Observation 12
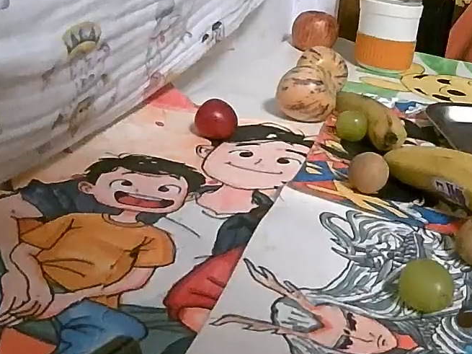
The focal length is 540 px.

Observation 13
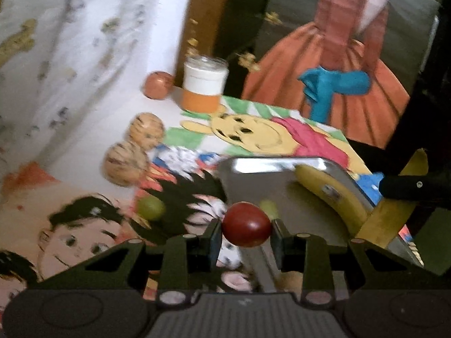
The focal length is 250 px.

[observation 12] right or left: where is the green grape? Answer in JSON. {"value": "right"}
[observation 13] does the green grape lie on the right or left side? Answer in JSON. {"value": "left"}
